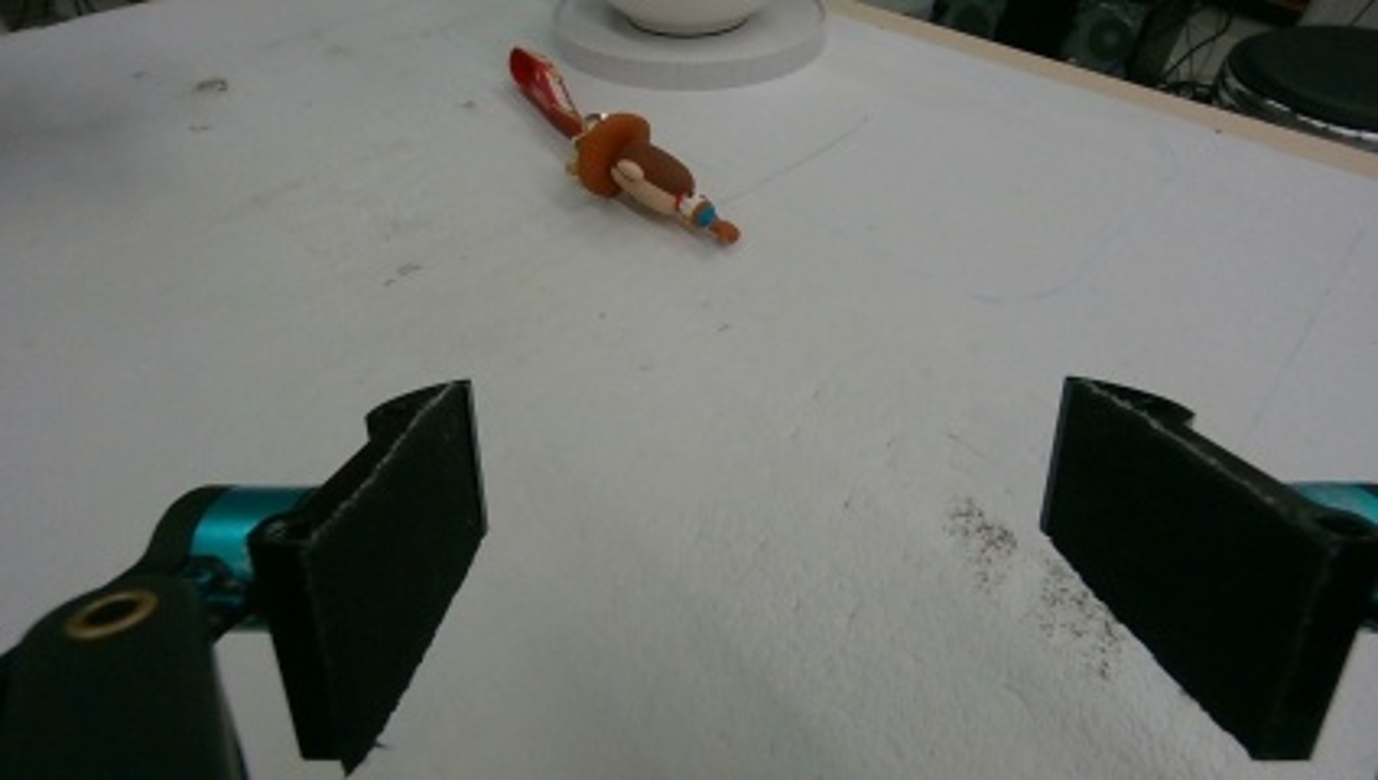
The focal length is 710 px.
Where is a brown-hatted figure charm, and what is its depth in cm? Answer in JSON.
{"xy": [619, 164], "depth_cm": 27.9}
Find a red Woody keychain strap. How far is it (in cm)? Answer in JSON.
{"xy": [534, 69], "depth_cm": 36.3}
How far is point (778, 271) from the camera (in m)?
0.267
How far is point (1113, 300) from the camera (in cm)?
25.3
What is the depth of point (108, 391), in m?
0.229
